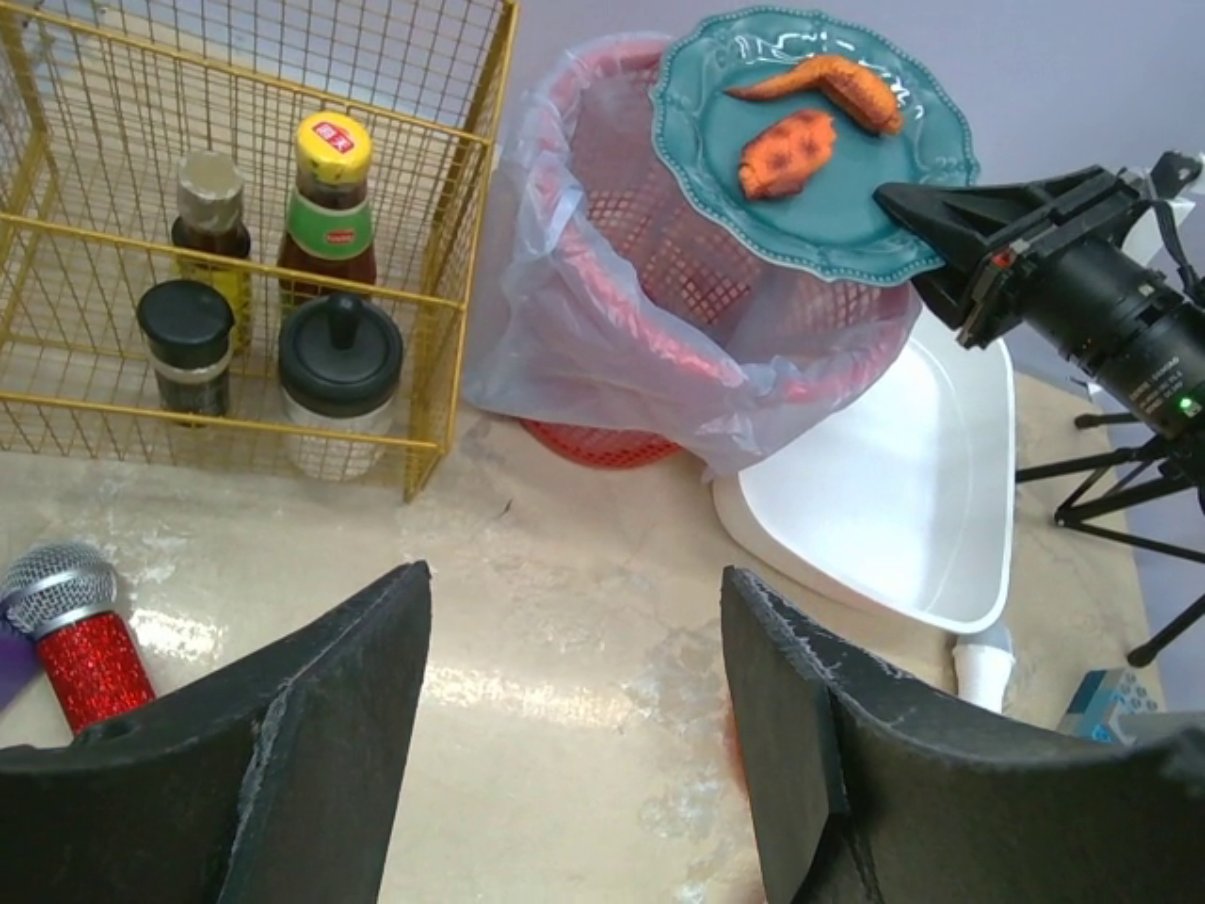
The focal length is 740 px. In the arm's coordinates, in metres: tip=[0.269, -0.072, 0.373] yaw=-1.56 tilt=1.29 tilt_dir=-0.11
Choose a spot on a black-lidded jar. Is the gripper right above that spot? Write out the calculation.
Black-lidded jar: at (185, 319)
Where the gripper would land: (365, 720)
Offset right in the picture ≈ -0.125 m
Offset up in the picture ≈ 0.173 m
Picture right, in the arm's axes = (cos(yaw), sin(yaw)) = (cos(-1.56), sin(-1.56)) = (0.011, -1.000)
Picture up, in the arm's axes = (-sin(yaw), cos(yaw)) = (1.000, 0.011)
Move = offset right × picture right + offset up × picture up = -0.125 × (0.011, -1.000) + 0.173 × (1.000, 0.011) = (0.172, 0.127) m
New position = tip + move = (0.269, -0.072) + (0.172, 0.127) = (0.441, 0.055) m
Length of the move = √(0.172² + 0.127²) = 0.214 m
Lined up (within 0.02 m)? 0.214 ≥ 0.02, so no
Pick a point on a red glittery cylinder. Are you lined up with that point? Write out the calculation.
Red glittery cylinder: at (89, 658)
Where the gripper would land: (365, 720)
Offset right in the picture ≈ -0.146 m
Offset up in the picture ≈ 0.023 m
Picture right, in the arm's axes = (cos(yaw), sin(yaw)) = (cos(-1.56), sin(-1.56)) = (0.011, -1.000)
Picture up, in the arm's axes = (-sin(yaw), cos(yaw)) = (1.000, 0.011)
Move = offset right × picture right + offset up × picture up = -0.146 × (0.011, -1.000) + 0.023 × (1.000, 0.011) = (0.021, 0.146) m
New position = tip + move = (0.269, -0.072) + (0.021, 0.146) = (0.290, 0.074) m
Length of the move = √(0.021² + 0.146²) = 0.148 m
Lined up (within 0.02 m)? 0.148 ≥ 0.02, so no
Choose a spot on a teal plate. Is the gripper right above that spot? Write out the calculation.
Teal plate: at (825, 230)
Where the gripper would land: (365, 720)
Offset right in the picture ≈ 0.194 m
Offset up in the picture ≈ 0.254 m
Picture right, in the arm's axes = (cos(yaw), sin(yaw)) = (cos(-1.56), sin(-1.56)) = (0.011, -1.000)
Picture up, in the arm's axes = (-sin(yaw), cos(yaw)) = (1.000, 0.011)
Move = offset right × picture right + offset up × picture up = 0.194 × (0.011, -1.000) + 0.254 × (1.000, 0.011) = (0.256, -0.191) m
New position = tip + move = (0.269, -0.072) + (0.256, -0.191) = (0.525, -0.263) m
Length of the move = √(0.256² + (-0.191)²) = 0.319 m
Lined up (within 0.02 m)? 0.319 ≥ 0.02, so no
